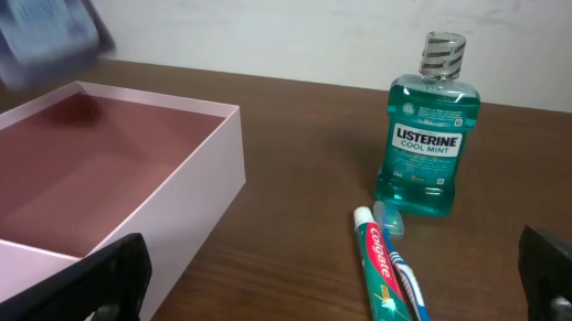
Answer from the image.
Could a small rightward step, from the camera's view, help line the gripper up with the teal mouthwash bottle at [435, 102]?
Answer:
Yes
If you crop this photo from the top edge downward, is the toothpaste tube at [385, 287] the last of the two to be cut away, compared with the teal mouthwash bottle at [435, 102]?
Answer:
Yes
